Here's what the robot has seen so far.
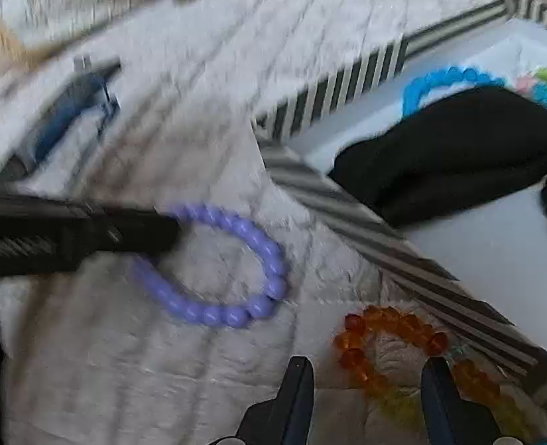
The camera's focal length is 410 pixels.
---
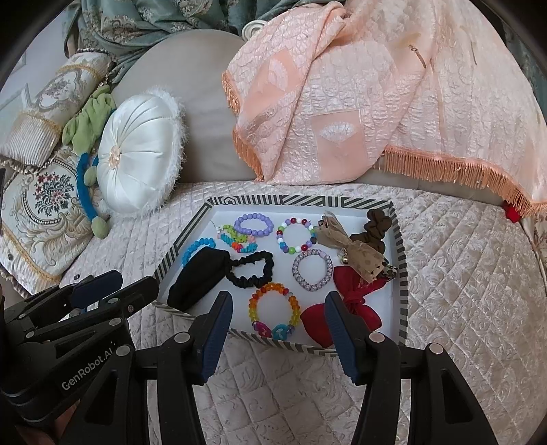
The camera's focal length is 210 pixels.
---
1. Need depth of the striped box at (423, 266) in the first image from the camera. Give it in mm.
116
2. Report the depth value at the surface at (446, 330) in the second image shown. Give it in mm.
169
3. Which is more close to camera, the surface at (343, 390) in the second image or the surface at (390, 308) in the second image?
surface at (343, 390) in the second image
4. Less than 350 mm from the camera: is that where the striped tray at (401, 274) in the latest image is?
Yes
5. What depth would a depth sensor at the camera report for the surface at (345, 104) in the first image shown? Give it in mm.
200
